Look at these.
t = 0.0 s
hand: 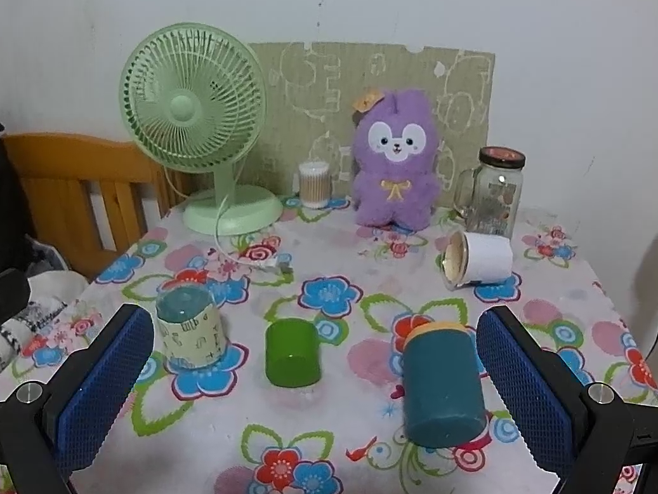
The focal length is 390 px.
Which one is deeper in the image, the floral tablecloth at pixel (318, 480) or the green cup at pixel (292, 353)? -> the green cup
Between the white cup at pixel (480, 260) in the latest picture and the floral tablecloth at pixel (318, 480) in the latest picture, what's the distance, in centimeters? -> approximately 31.1 cm
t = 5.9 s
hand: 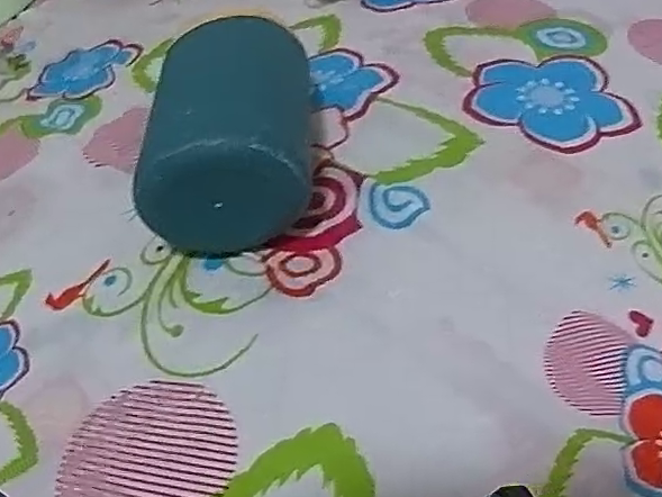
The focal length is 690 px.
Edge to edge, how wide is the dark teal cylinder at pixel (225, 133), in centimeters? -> approximately 6.1 cm
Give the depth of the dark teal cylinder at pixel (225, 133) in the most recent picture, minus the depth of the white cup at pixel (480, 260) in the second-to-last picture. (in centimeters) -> -21.3 cm
